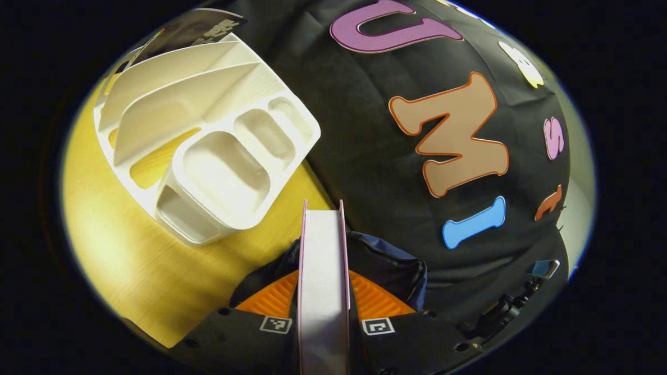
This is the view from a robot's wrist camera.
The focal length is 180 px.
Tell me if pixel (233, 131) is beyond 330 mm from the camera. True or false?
false

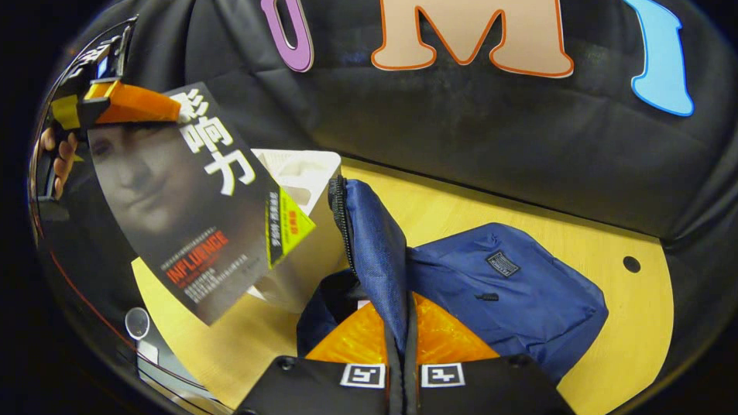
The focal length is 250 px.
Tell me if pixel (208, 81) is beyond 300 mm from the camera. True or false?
true

